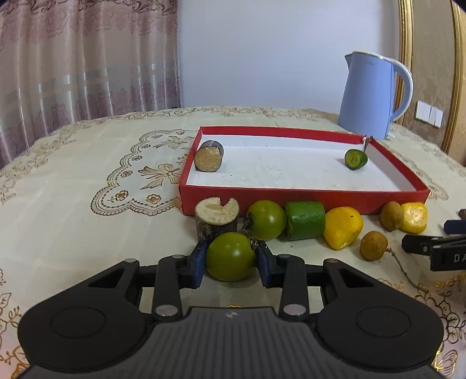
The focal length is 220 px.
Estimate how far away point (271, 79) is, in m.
1.053
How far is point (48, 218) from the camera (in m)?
0.189
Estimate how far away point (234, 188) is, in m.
0.184
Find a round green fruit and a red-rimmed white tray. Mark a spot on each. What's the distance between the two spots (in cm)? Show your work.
Round green fruit: pixel (230, 257), depth ≈ 12.4 cm
Red-rimmed white tray: pixel (279, 165), depth ≈ 29.9 cm
Difference in the image plane ≈ 10.2 cm
Depth difference = 29.9 - 12.4 = 17.5 cm
Distance = √(difference in the image plane² + depth difference²) = √(10.2² + 17.5²) = 20.3 cm
